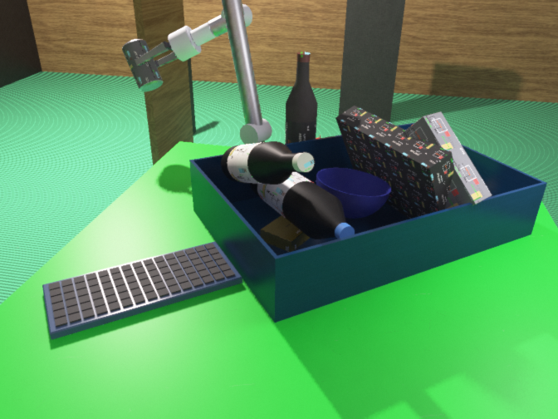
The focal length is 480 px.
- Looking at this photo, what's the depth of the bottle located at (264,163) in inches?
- I'd estimate 32.4 inches.
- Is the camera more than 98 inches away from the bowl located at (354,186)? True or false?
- False.
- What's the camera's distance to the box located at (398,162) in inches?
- The depth is 36.5 inches.
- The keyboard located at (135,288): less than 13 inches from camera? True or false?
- False.
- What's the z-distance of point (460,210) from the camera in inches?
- The depth is 33.4 inches.
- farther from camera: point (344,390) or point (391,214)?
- It would be point (391,214).
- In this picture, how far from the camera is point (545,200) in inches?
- 98.1 inches or so.
